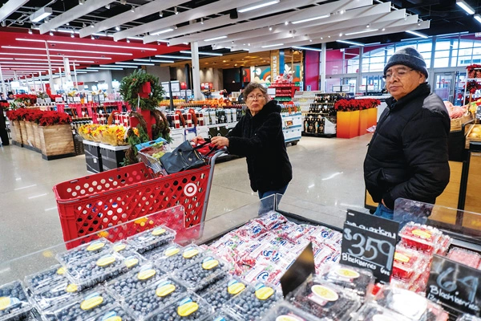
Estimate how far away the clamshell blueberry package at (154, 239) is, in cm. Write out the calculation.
Opposite edges: (132, 246), (174, 230)
True size ≈ 23.2 cm
Apparent size = √((174 − 132)² + (246 − 230)²) = 45 px
Focal length ≈ 310 px
Distance = focal length × true size / apparent size = 310 × 23.2 / 45 = 159.8 cm
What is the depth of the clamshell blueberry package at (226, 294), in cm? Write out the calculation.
Opposite edges: (207, 302), (240, 278)
True size ≈ 15.7 cm
Apparent size = √((240 − 207)² + (302 − 278)²) = 41 px
Distance = focal length × true size / apparent size = 310 × 15.7 / 41 = 118.7 cm
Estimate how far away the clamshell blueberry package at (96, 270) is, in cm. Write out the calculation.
Opposite edges: (69, 279), (124, 258)
True size ≈ 24.8 cm
Apparent size = √((124 − 69)² + (279 − 258)²) = 59 px
Distance = focal length × true size / apparent size = 310 × 24.8 / 59 = 130.3 cm
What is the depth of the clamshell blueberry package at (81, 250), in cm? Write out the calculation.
Opposite edges: (59, 261), (109, 241)
True size ≈ 25.6 cm
Apparent size = √((109 − 59)² + (261 − 241)²) = 54 px
Distance = focal length × true size / apparent size = 310 × 25.6 / 54 = 147.0 cm
